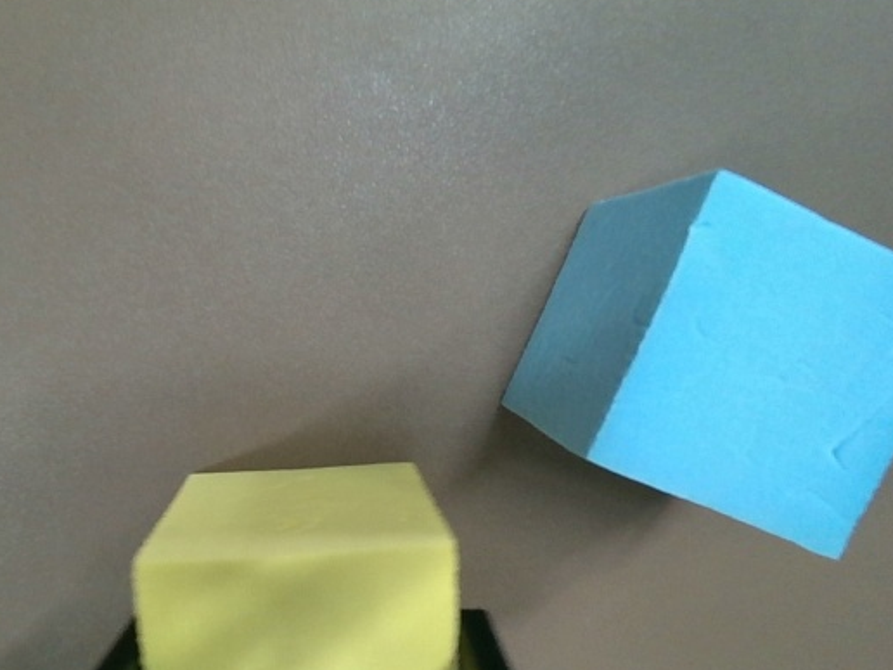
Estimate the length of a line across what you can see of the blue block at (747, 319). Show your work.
Actual span ≈ 6.0 cm
Opposite edges: (669, 494), (799, 205)
Span in pixels = √((799 - 669)² + (494 - 205)²) = 317 px
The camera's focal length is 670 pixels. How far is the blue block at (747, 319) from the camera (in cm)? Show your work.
Distance = focal length · actual span / span in pixels = 670 · 6.0 / 317 = 12.7 cm
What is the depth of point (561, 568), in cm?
19.1
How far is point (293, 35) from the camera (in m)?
0.168
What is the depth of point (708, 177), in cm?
12.6
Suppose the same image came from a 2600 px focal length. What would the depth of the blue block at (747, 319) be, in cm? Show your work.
Distance = focal length · actual span / span in pixels = 2600 · 6.0 / 317 = 49.2 cm
